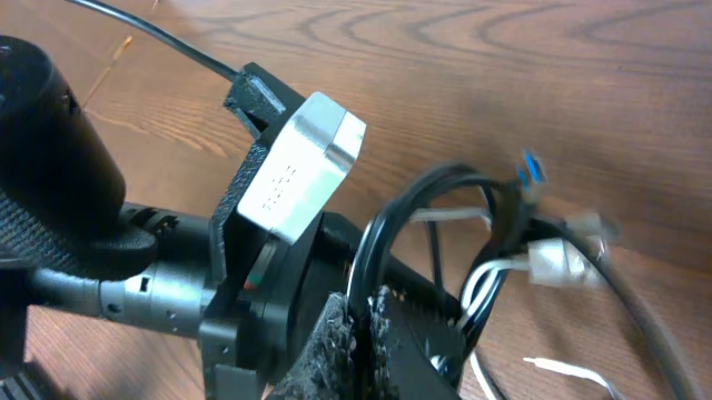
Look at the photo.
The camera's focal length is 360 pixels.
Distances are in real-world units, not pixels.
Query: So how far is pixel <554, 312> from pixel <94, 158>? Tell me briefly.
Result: About 32.5 cm apart.
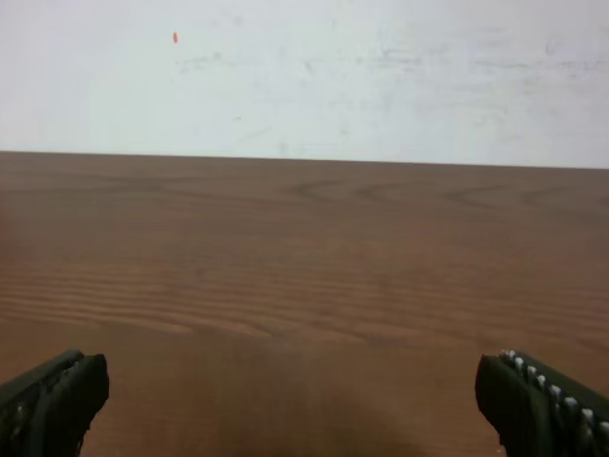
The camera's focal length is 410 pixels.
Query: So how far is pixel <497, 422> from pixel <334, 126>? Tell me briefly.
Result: About 53.3 cm apart.
